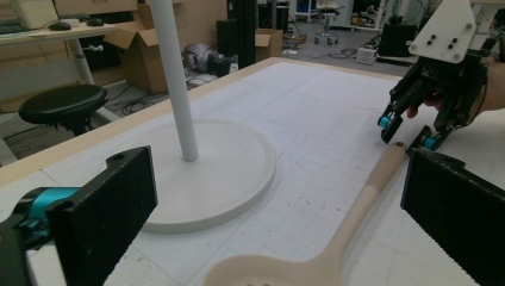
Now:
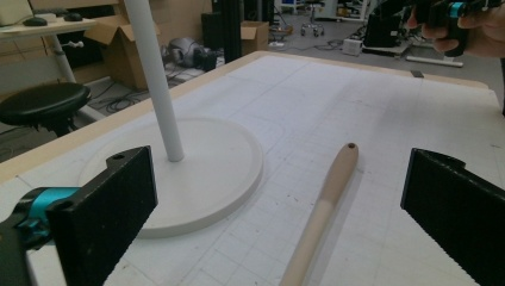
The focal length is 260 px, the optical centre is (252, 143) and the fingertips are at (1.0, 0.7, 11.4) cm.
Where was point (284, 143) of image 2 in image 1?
[296, 147]
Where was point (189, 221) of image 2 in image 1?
[202, 218]
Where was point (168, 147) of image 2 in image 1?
[184, 147]
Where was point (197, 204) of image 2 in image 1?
[209, 203]
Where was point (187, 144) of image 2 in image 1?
[201, 145]
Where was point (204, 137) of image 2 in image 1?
[218, 139]
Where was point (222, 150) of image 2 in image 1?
[235, 152]
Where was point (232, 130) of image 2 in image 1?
[246, 133]
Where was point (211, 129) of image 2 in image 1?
[225, 131]
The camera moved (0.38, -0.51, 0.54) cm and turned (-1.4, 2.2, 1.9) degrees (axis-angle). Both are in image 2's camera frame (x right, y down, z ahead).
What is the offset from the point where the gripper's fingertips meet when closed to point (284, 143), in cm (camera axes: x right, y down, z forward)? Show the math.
In image 1: (296, 147)
Lens distortion: small
Corrected for the turn = (296, 147) rotated by (1.4, -2.2, -1.9) degrees = (286, 139)
Shift in y = 139 − 143 = -4 px, too small to triangulate
Depth ≈ 35.3 cm
Right of the camera = (x − centre x) × depth / focal length = (284 − 252) × 35.3 / 260 = 4.3 cm
Down from the camera = (y − centre y) × depth / focal length = (143 − 143) × 35.3 / 260 = 0.0 cm
From the fingertips = (right, down, depth) − fingertips = (4.3, 0.0, 35.3) − (1.0, 0.7, 11.4) = (3.3, -0.7, 23.9) cm
Between the fingers? no
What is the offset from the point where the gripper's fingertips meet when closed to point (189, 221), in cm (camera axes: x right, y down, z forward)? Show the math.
In image 1: (202, 218)
Lens distortion: small
Corrected for the turn = (202, 218) rotated by (1.4, -2.2, -1.9) degrees = (194, 214)
Shift in y = 214 − 221 = -7 px, too small to triangulate
Depth ≈ 23.0 cm
Right of the camera = (x − centre x) × depth / focal length = (189 − 252) × 23.0 / 260 = -5.6 cm
Down from the camera = (y − centre y) × depth / focal length = (221 − 143) × 23.0 / 260 = 6.9 cm
From the fingertips = (right, down, depth) − fingertips = (-5.6, 6.9, 23.0) − (1.0, 0.7, 11.4) = (-6.6, 6.2, 11.6) cm
Between the fingers? no
